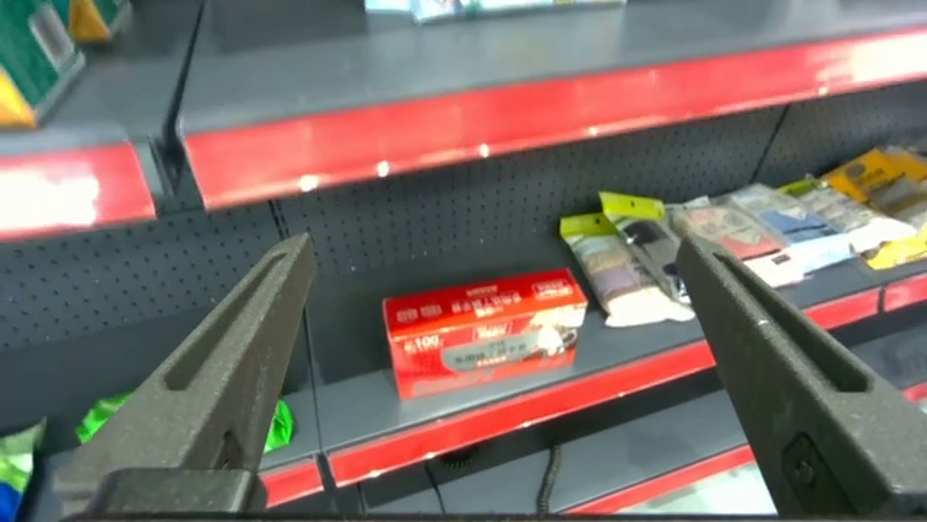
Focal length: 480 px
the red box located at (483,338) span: 234 mm
